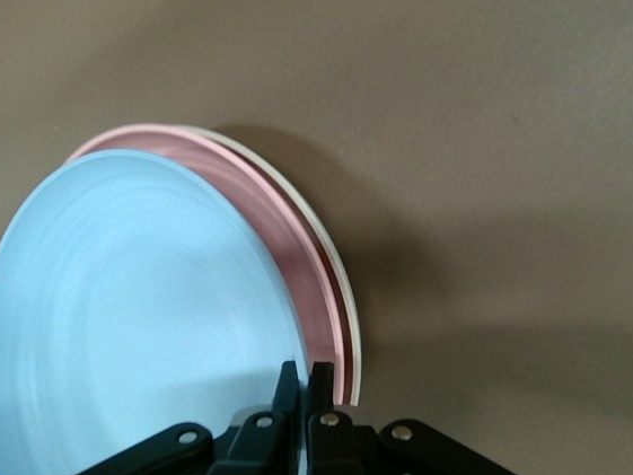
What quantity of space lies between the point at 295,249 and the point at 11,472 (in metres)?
0.178

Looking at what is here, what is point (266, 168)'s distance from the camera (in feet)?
0.612

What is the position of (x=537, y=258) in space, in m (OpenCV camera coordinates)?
(0.080, 0.008, 0.155)

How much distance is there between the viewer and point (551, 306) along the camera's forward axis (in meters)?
0.154

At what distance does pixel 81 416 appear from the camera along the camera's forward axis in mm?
221

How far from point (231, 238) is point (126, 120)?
0.114 meters

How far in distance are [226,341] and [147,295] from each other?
46 millimetres

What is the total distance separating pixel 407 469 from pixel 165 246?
13.6 centimetres

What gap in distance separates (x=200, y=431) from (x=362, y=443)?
42 mm

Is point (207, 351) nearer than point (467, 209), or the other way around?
point (467, 209)

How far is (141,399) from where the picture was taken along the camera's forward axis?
0.212m

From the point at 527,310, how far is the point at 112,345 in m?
0.189

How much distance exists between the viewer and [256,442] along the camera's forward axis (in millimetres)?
109

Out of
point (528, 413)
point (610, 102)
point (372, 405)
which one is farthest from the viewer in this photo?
point (372, 405)

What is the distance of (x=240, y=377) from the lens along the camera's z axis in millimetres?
187

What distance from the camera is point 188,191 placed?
0.577ft

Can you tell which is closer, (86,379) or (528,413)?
(528,413)

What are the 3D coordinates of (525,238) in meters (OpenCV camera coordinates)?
(0.076, 0.000, 0.156)

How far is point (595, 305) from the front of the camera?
0.147 m

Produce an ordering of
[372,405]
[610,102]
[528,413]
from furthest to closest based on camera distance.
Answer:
1. [372,405]
2. [528,413]
3. [610,102]

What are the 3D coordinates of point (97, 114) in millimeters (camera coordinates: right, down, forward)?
(-124, -70, 250)

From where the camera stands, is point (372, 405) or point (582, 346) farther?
point (372, 405)

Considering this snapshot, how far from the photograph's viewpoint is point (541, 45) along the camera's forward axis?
14.6 centimetres
